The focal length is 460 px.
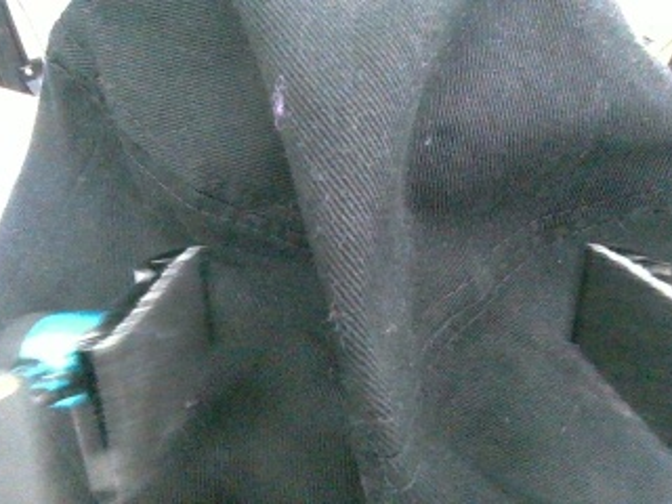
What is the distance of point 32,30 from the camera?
1.192 m

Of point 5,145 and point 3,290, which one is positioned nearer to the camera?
point 3,290

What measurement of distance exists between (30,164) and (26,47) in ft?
4.572

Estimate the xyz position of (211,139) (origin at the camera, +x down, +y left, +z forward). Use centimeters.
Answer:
(-2.3, 2.5, 9.3)

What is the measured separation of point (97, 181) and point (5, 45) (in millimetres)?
1342

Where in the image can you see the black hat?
[393,190]

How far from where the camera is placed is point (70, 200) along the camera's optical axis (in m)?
0.112

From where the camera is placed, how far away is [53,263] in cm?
10.1

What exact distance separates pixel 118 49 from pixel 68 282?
5.0 cm

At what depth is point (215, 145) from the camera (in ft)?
0.306

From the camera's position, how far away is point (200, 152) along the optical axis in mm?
94

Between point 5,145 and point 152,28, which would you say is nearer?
point 152,28

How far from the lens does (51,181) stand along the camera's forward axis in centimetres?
11.2

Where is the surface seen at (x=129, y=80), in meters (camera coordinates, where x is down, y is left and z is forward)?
(-0.035, 0.042, 0.093)

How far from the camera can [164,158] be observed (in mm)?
95

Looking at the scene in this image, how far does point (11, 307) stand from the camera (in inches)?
3.94
